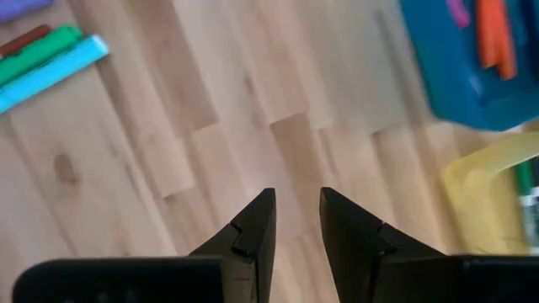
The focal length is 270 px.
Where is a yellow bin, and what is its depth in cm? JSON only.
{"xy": [477, 176], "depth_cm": 23.7}
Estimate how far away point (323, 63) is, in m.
0.267
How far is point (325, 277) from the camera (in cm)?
29.1
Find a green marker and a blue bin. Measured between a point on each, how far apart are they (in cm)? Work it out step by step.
Green marker: at (56, 42), depth ≈ 23.1 cm
Blue bin: at (489, 103), depth ≈ 27.8 cm
Gap in the image plane ≈ 41.0 cm
Depth gap = 27.8 − 23.1 = 4.7 cm
Distance = √(gap in the image plane² + depth gap²) = √(41.0² + 4.7²) = 41.3 cm
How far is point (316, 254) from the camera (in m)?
0.287
